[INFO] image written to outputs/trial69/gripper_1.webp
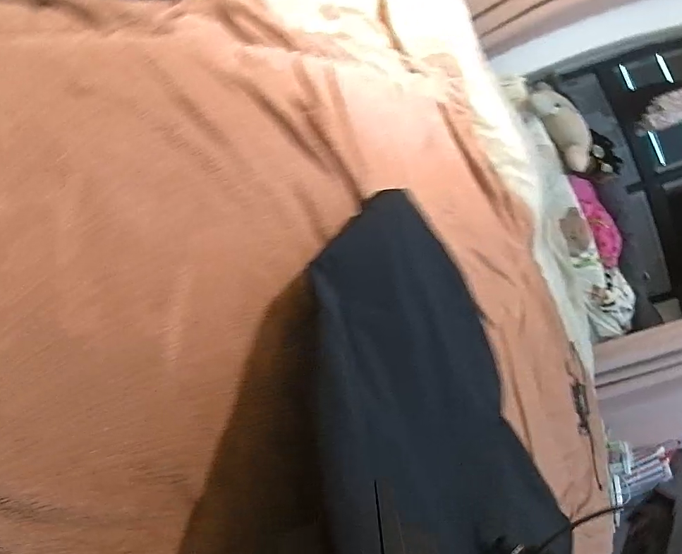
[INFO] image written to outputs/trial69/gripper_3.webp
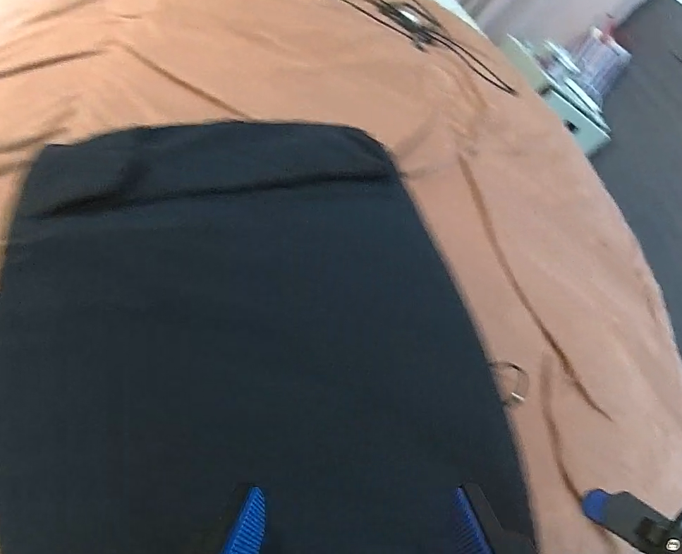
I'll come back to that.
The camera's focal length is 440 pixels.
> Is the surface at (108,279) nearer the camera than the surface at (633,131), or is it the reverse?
surface at (108,279)
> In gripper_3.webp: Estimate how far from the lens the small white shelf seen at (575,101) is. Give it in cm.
133.9
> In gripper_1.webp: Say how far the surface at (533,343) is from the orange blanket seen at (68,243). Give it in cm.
66.9
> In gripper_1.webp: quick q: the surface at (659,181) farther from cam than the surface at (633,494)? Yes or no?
Yes
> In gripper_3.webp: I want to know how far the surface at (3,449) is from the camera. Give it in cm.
12.7
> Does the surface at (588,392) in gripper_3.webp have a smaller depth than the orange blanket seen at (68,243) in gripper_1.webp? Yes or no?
No
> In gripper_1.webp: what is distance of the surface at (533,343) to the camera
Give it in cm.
65.1
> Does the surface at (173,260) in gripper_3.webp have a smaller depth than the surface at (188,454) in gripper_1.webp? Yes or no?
No
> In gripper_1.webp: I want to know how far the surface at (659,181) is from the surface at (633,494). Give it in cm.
168.9
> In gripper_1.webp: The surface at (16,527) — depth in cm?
8.1
